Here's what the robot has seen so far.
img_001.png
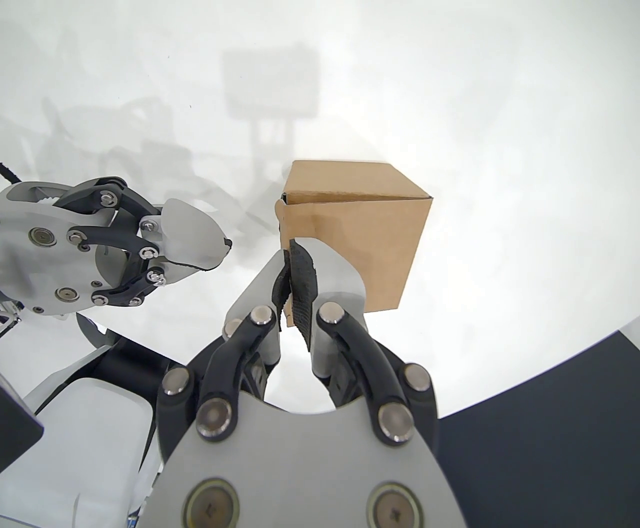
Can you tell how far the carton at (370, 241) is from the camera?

About 133 millimeters

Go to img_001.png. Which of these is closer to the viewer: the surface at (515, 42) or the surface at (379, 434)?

The surface at (379, 434)

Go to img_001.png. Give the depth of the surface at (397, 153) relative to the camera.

About 184 millimeters

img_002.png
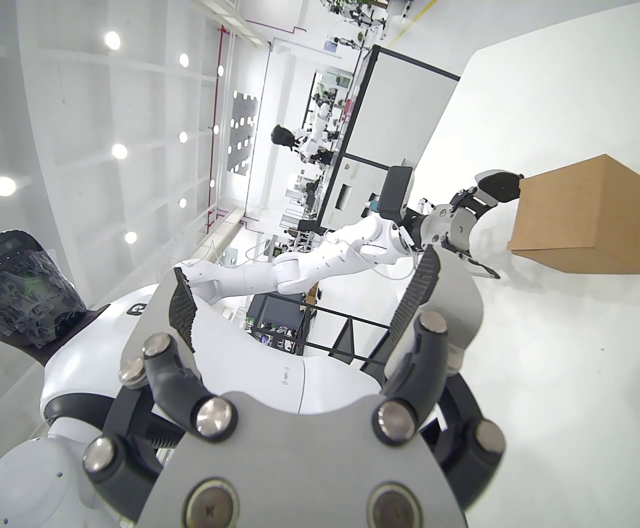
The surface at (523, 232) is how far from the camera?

About 224 millimeters

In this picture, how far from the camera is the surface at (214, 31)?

About 4774 millimeters

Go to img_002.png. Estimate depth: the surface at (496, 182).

About 262 millimeters

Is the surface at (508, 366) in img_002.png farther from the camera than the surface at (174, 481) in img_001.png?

Yep

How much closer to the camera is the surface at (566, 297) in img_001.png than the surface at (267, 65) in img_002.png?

5155 millimeters

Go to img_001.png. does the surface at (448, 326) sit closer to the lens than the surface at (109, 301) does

Nope

